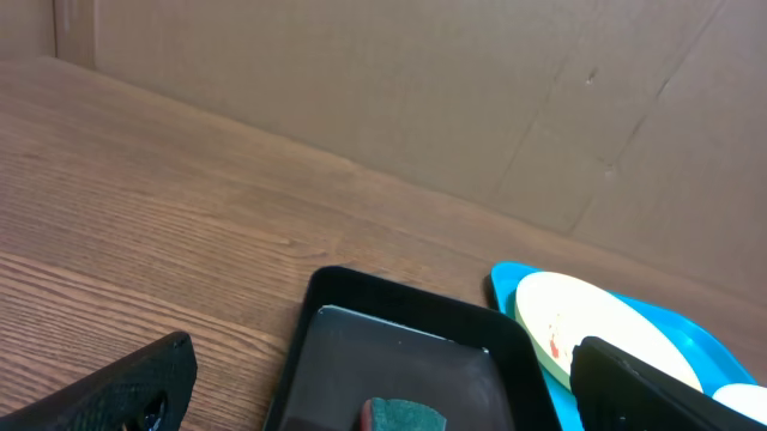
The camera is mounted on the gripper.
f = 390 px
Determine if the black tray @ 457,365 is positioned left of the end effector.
no
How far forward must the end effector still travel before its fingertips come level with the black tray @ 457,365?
around 168 mm
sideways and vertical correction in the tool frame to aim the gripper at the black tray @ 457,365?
61 mm to the right, then 185 mm down
